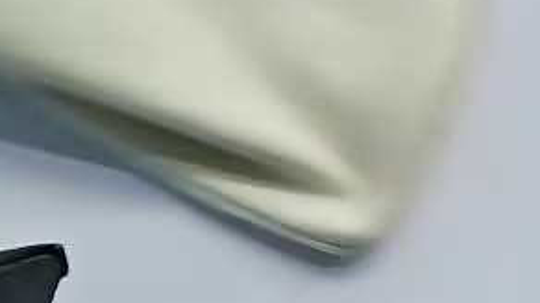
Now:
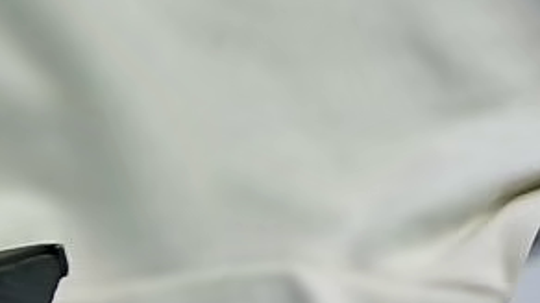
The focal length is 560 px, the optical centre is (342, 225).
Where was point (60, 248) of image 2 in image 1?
on the gripper
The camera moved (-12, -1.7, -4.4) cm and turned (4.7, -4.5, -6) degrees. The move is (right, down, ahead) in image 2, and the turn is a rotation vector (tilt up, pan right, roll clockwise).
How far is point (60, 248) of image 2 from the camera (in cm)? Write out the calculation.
Match in image 1: it moves with the camera, so can't triangulate
Estimated depth ≈ 10.0 cm
